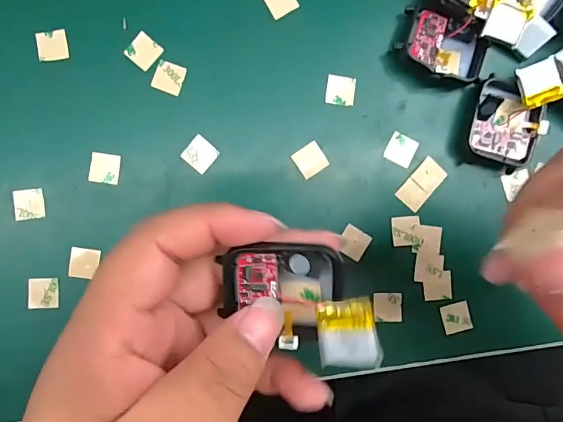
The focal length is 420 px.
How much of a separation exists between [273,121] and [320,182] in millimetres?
42

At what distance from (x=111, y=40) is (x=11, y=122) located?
2.64 inches

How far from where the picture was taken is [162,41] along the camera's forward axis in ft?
0.707

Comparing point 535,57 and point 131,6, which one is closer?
point 131,6

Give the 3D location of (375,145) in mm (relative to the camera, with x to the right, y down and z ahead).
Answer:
(50, -36, 232)

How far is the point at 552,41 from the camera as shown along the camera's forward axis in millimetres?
235

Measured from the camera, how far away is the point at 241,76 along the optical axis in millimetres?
223

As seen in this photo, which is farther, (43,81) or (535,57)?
(535,57)

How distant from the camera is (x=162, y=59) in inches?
8.49

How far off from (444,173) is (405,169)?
2.1 cm

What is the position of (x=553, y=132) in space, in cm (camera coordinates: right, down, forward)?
(14.9, -4.4, 24.7)

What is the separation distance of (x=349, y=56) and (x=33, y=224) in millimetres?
191

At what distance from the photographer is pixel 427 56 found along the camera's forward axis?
224 mm

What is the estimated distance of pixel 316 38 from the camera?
0.229 m

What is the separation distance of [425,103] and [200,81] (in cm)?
12.2

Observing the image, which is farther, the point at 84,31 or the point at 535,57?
the point at 535,57

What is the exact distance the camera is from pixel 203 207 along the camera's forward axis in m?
0.141

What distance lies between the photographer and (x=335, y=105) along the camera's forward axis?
0.230 metres

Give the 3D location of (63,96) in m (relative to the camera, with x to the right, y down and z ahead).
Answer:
(-0.115, -0.060, 0.209)

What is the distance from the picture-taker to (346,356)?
15.0 centimetres

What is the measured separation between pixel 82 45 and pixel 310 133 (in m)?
0.129
